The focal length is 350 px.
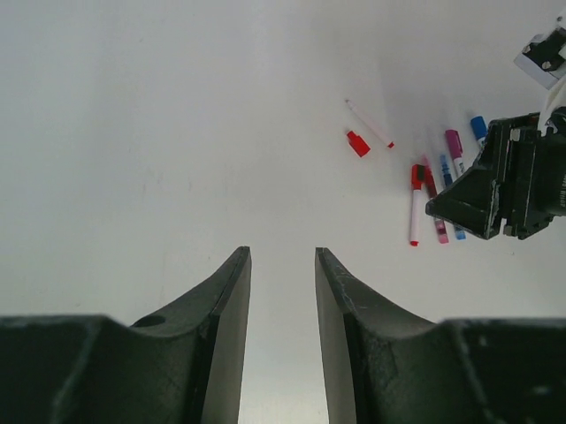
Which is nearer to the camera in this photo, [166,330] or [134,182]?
[166,330]

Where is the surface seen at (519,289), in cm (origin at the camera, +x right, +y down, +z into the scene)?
(29.7, 9.7, 43.2)

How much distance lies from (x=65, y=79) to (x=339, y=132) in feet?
1.070

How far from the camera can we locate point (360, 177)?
0.426 m

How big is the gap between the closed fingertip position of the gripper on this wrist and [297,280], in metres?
0.241

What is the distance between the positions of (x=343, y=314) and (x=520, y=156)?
0.257m

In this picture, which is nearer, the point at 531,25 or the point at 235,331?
the point at 235,331

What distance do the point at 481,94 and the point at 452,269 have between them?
0.872 feet

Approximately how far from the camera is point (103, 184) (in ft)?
1.208

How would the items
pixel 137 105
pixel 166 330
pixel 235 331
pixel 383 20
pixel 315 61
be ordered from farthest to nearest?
pixel 383 20, pixel 315 61, pixel 137 105, pixel 235 331, pixel 166 330

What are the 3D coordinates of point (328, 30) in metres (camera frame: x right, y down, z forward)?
(0.059, -0.251, 0.471)

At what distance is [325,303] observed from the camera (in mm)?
104

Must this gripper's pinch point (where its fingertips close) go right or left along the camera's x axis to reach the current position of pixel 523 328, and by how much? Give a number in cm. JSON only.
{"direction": "right", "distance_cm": 2.6}

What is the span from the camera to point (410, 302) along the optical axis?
1.317ft

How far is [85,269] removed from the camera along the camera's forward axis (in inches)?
13.60

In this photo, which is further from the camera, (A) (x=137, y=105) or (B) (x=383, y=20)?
(B) (x=383, y=20)

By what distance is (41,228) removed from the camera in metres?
0.346

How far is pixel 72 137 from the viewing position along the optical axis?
373 mm

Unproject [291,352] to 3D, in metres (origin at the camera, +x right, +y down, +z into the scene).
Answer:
(0.006, 0.148, 0.364)

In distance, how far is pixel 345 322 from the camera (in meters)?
0.072

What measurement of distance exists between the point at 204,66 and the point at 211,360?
420 millimetres

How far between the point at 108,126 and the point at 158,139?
56 mm

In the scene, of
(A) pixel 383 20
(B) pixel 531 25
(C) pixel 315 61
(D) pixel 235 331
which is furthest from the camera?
(B) pixel 531 25

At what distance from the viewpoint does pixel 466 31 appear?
0.519 meters

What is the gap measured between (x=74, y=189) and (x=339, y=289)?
36.0 cm

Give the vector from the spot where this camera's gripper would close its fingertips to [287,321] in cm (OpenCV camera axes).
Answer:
(0.5, 9.8, 22.2)

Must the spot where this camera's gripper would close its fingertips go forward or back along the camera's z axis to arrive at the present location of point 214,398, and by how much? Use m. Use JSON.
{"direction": "back", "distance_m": 0.074}
